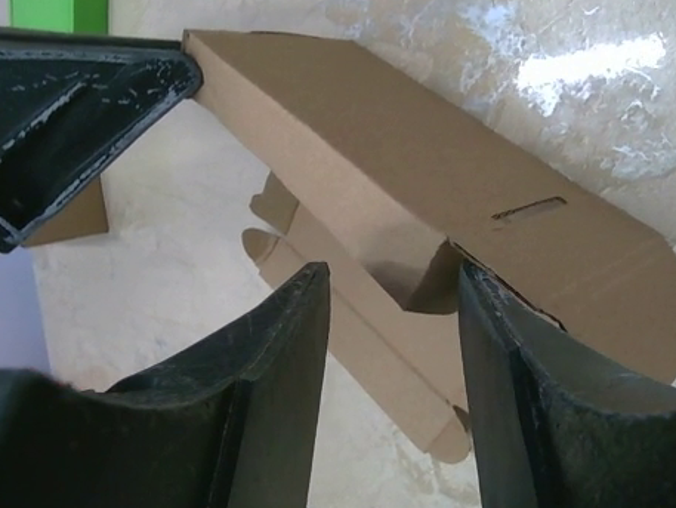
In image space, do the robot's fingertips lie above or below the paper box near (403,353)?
above
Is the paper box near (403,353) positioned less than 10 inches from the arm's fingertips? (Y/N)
Y
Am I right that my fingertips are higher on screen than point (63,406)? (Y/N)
Y
